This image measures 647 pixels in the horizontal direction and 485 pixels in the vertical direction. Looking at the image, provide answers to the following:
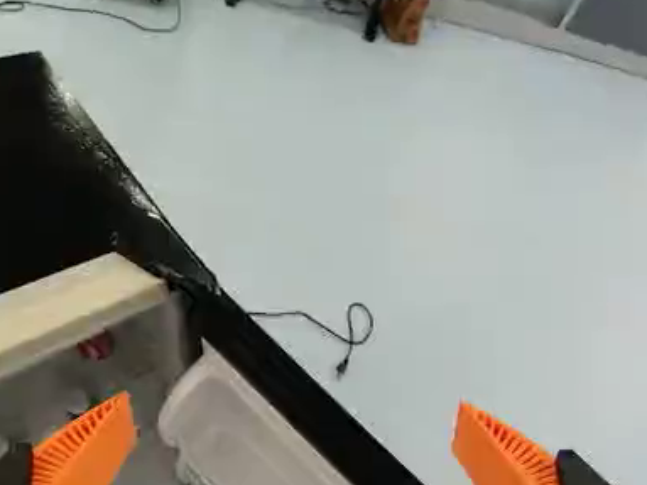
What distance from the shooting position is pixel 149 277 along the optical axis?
1.085ft

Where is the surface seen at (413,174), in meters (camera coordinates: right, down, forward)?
(0.402, -0.289, 1.959)

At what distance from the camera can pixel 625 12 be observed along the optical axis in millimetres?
2970

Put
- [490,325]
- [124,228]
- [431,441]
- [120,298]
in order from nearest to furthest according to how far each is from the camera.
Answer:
[120,298], [124,228], [431,441], [490,325]

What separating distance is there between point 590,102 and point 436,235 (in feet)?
6.242

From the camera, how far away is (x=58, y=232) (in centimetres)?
35.2

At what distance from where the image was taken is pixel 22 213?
360mm

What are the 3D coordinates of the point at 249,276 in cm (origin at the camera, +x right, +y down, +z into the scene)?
(-25.5, 12.1, 137.8)

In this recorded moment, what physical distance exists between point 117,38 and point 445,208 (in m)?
1.873

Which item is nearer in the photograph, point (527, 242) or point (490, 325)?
point (490, 325)

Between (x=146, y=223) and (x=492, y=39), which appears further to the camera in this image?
(x=492, y=39)

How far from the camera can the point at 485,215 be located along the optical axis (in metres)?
1.862

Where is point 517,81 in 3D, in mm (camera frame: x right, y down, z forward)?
(1240, -998, 2916)

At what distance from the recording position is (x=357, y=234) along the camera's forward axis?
1630 mm

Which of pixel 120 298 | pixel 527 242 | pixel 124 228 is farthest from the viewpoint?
pixel 527 242

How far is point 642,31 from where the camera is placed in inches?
118.74

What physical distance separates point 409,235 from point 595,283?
2.567 ft

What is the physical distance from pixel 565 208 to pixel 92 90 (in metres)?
2.227

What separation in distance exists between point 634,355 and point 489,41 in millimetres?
2546

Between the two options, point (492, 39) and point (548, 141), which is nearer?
point (548, 141)

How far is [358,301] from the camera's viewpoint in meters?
1.405

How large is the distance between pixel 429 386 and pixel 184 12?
98.11 inches

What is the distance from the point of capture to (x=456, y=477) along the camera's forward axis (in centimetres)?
105.4
